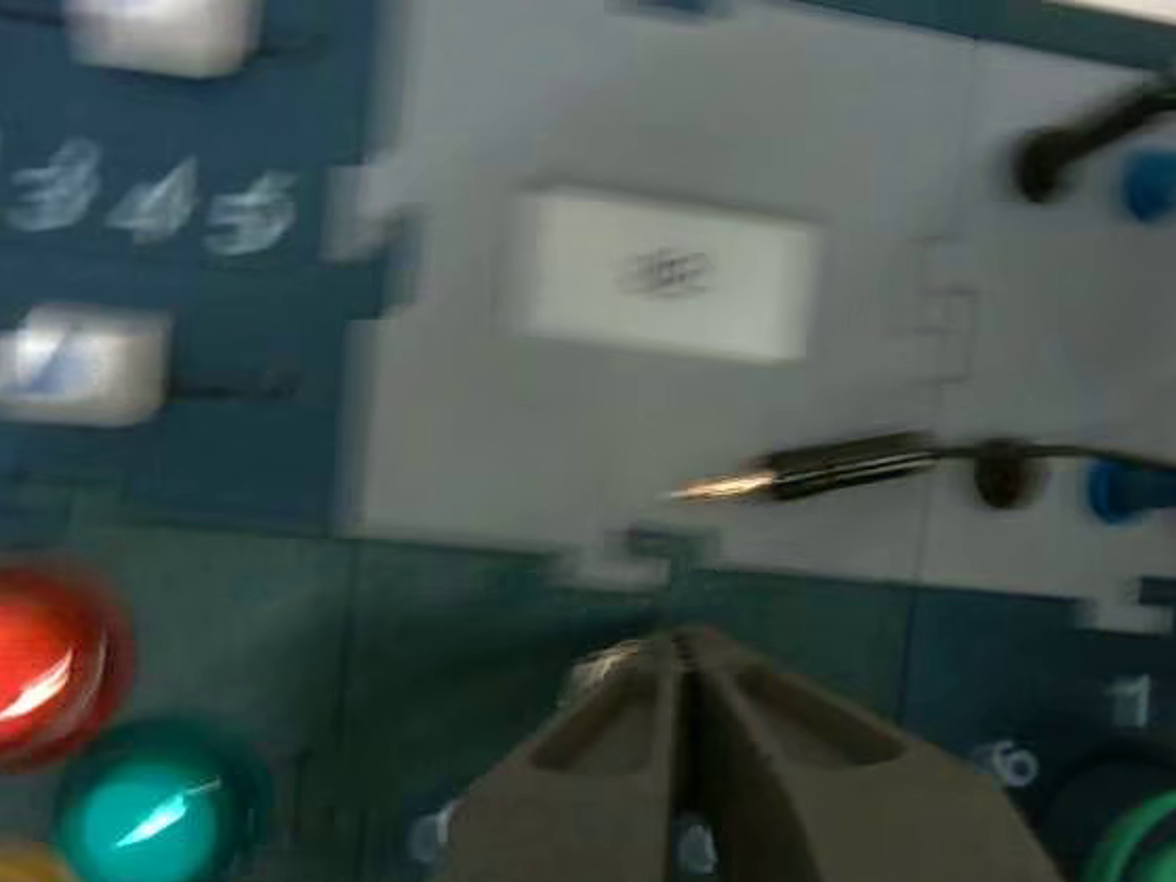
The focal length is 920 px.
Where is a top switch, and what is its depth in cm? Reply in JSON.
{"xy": [196, 41], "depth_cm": 14.7}
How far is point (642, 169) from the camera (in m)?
0.16
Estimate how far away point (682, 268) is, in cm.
16.5
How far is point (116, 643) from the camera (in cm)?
15.2
